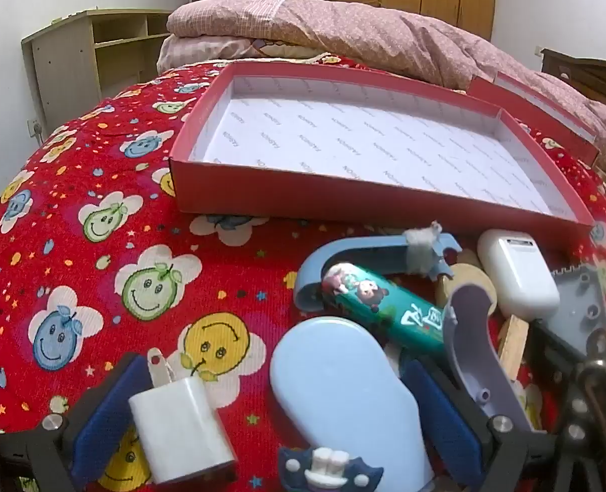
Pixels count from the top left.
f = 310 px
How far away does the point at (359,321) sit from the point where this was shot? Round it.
12 centimetres.
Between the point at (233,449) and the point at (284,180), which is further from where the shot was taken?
The point at (284,180).
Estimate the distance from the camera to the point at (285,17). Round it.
65 centimetres.
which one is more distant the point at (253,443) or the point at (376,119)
The point at (376,119).
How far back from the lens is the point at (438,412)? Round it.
8 centimetres.
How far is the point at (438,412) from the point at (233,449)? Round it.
7 centimetres.
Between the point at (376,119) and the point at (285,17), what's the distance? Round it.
65 centimetres.
